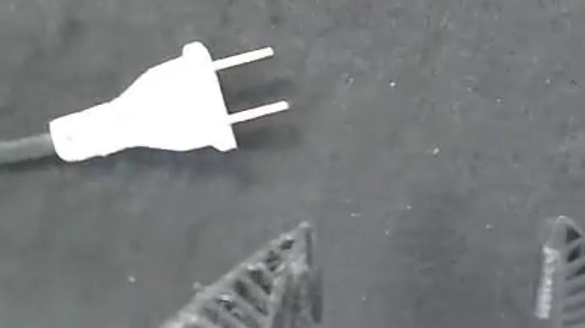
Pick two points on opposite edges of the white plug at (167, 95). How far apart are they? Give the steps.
True size ≈ 2.1 cm
Edge pixels: (166, 62), (171, 149)
Size in pixels = √((171 - 166)² + (149 - 62)²) = 87 px
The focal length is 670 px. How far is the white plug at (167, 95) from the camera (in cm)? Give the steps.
Depth = focal length × true size / size in pixels = 670 × 2.1 / 87 = 16.2 cm
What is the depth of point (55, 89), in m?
0.158
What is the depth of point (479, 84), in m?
0.164
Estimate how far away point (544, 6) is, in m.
0.168
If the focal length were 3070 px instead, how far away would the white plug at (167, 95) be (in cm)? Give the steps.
Depth = focal length × true size / size in pixels = 3070 × 2.1 / 87 = 74.1 cm
